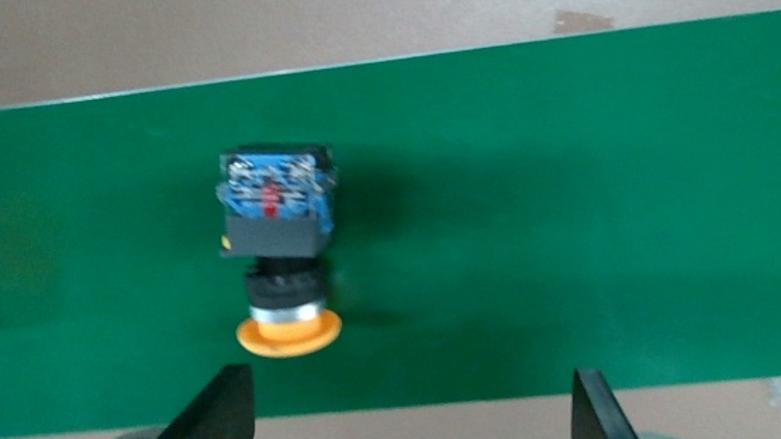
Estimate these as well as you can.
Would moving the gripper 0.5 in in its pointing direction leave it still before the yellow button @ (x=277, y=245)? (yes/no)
yes
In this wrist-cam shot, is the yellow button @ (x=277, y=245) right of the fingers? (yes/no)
no
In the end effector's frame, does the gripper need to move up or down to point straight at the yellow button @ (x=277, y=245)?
up
